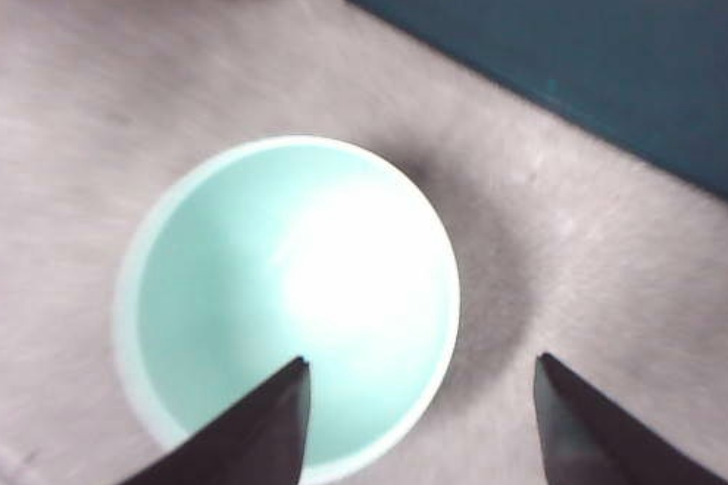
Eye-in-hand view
Query: What's the depth to the dark tray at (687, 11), in centimeters? Answer in JSON.
Result: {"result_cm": 28.3}
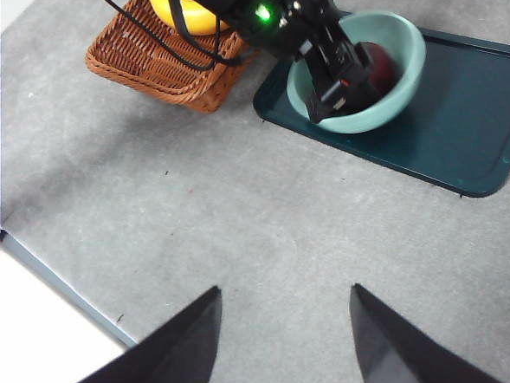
Query: What's the depth to the teal bowl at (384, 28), in centimeters? Answer in JSON.
Result: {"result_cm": 36.6}
